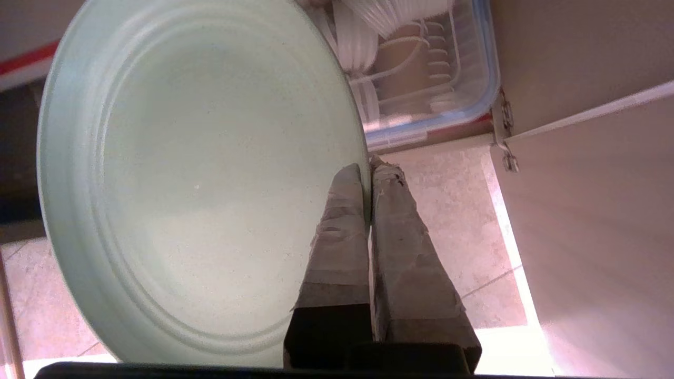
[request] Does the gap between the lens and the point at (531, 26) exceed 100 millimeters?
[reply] yes
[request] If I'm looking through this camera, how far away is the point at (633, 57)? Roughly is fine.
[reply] 156 millimeters
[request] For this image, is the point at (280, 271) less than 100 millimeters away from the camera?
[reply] no
